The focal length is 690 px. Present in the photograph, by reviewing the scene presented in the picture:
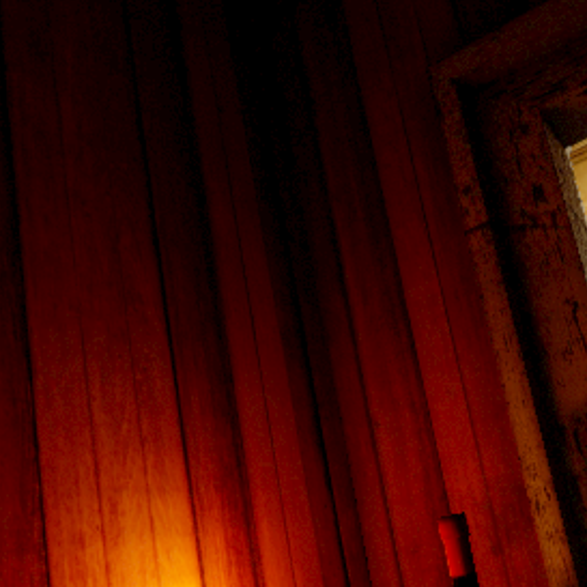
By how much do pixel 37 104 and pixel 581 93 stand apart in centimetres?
108

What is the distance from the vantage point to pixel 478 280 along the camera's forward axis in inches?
57.7

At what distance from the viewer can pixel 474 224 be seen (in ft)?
4.93

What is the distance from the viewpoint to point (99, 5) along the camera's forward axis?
5.09 feet

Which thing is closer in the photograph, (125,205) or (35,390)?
(35,390)

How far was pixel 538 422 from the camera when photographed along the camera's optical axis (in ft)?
4.32

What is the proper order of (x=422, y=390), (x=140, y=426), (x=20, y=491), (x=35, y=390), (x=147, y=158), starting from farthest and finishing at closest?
(x=422, y=390) > (x=147, y=158) > (x=140, y=426) > (x=35, y=390) > (x=20, y=491)

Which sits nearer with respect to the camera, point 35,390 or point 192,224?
point 35,390

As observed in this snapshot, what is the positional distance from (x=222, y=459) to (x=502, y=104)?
99 cm

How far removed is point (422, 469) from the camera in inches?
61.8

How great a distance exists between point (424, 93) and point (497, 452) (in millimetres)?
917

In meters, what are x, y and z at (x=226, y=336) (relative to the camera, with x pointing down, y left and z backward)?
(0.10, 0.14, -1.49)

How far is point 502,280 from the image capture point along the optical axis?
143cm

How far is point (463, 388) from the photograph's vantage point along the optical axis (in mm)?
1554

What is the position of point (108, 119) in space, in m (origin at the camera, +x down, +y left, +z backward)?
(-0.32, 0.35, -1.44)

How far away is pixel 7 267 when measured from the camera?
1120 millimetres

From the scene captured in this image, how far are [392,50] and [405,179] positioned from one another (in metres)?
0.36

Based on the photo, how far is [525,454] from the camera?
132cm

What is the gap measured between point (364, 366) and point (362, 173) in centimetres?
51

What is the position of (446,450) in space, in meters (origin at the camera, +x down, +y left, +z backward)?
(0.37, -0.36, -1.54)

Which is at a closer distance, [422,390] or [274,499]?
[274,499]

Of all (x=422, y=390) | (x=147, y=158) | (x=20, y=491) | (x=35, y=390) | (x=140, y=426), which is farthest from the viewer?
(x=422, y=390)

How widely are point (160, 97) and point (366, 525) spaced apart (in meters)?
1.09
